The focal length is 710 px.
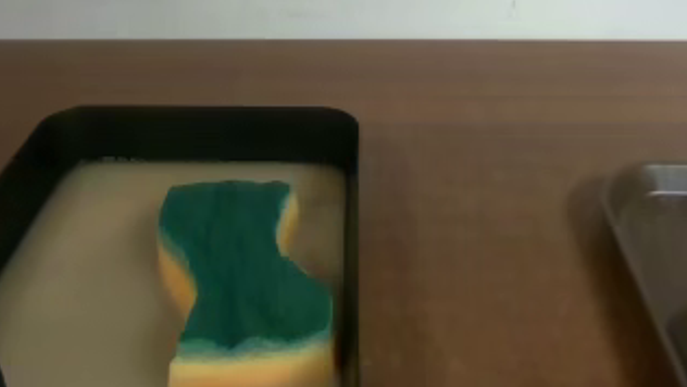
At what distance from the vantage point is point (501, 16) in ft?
2.002

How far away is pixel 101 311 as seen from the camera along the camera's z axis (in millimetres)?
341

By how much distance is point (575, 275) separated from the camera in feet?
1.203

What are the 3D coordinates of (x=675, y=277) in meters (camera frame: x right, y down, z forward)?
(0.171, 0.043, 0.362)

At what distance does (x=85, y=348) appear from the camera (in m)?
0.322

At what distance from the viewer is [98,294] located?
0.350m

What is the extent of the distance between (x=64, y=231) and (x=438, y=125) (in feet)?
0.825

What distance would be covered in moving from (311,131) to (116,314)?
6.14 inches

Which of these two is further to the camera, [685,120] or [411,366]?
[685,120]

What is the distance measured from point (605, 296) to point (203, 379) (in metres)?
0.198

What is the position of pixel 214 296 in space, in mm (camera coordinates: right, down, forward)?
(-55, 43, 307)

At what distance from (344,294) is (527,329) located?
8.8 cm

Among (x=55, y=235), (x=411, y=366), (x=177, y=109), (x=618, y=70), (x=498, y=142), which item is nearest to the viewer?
(x=411, y=366)

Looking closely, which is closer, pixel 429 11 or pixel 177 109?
pixel 177 109

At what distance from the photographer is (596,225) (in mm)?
401

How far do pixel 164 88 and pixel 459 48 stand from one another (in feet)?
0.819

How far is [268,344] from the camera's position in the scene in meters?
0.288

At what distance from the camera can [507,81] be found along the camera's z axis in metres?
0.553

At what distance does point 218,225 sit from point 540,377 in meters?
0.163

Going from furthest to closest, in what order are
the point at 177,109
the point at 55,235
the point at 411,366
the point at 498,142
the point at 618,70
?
the point at 618,70 → the point at 498,142 → the point at 177,109 → the point at 55,235 → the point at 411,366

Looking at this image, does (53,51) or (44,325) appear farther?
(53,51)

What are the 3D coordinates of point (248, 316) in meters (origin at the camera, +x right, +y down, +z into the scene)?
(-0.039, 0.050, 0.298)

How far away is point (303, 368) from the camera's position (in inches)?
11.61
